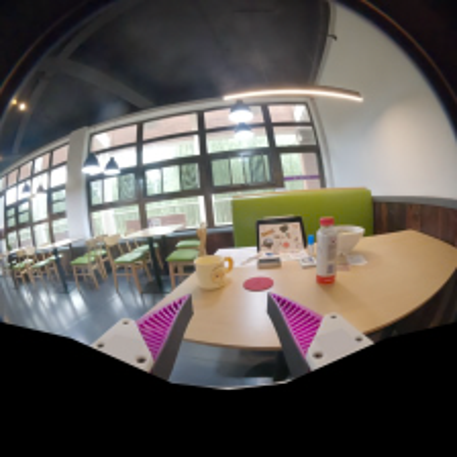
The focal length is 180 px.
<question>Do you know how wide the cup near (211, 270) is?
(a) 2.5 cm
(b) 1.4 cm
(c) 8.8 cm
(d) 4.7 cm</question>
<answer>(c) 8.8 cm</answer>
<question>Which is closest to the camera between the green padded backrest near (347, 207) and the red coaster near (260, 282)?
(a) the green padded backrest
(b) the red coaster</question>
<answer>(b) the red coaster</answer>
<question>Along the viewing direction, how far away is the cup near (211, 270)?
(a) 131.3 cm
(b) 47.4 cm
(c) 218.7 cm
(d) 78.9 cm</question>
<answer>(b) 47.4 cm</answer>
